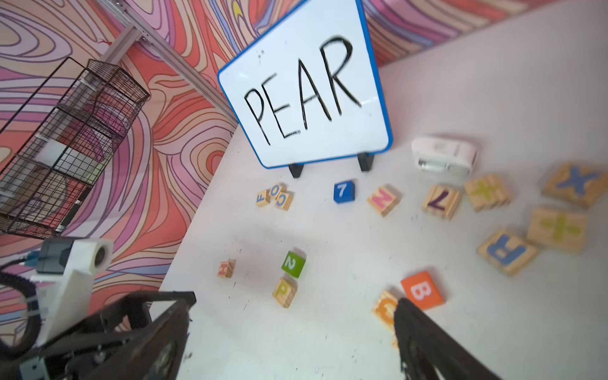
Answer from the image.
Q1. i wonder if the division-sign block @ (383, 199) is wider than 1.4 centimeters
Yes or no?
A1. Yes.

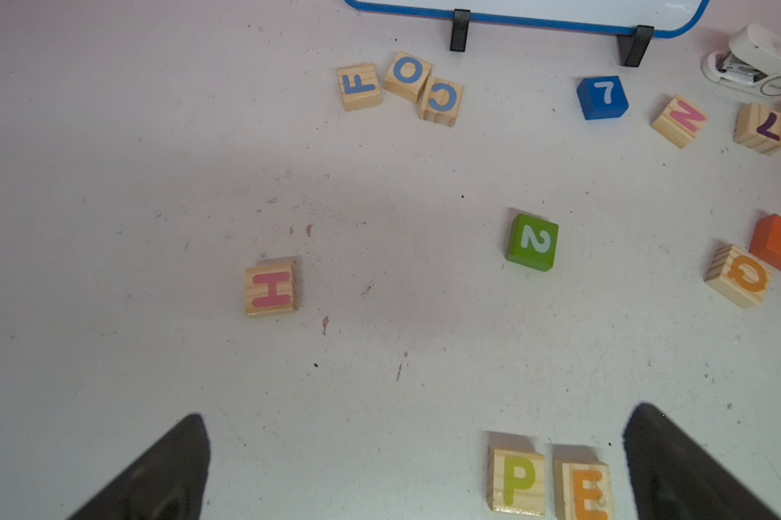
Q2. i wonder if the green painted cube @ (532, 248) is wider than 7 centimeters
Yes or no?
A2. No.

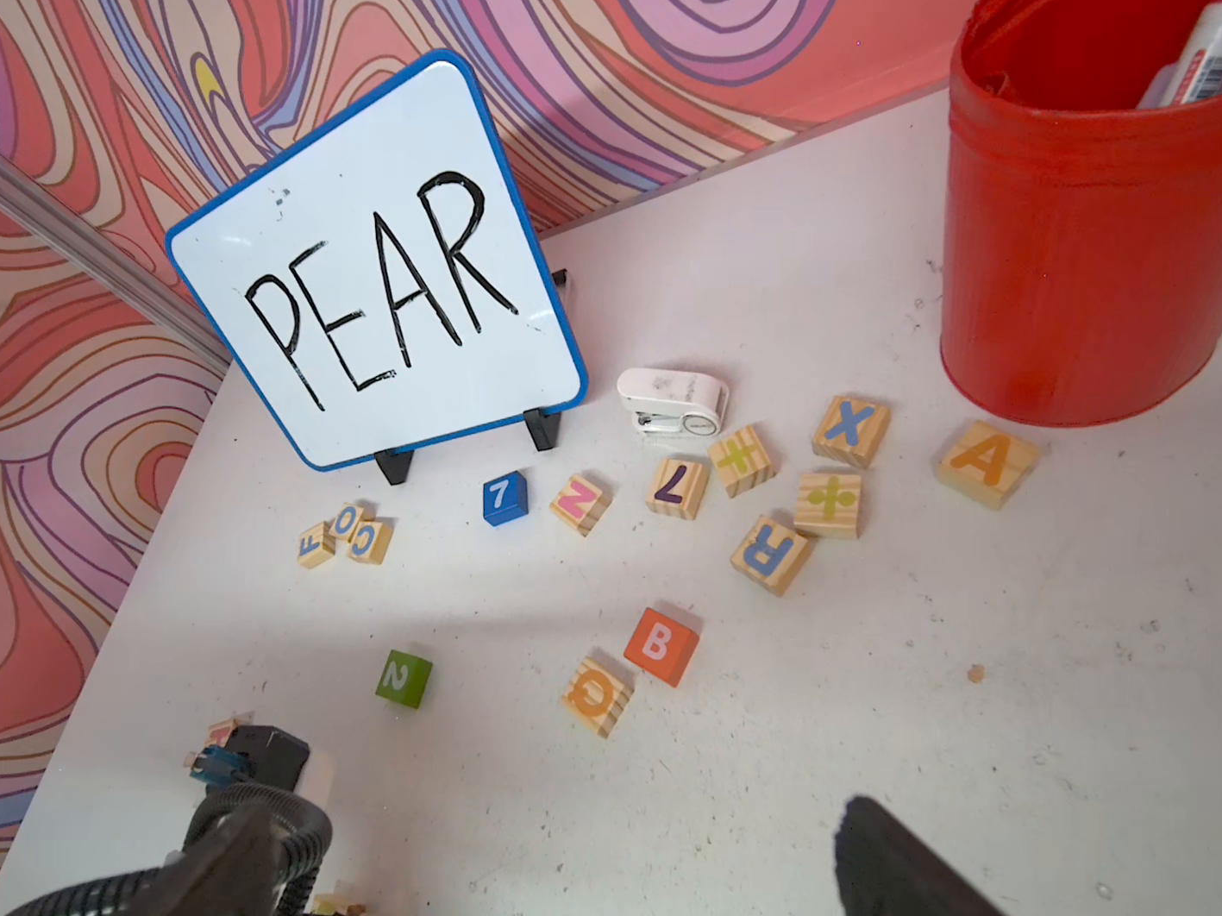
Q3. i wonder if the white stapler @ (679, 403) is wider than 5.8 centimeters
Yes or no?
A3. No.

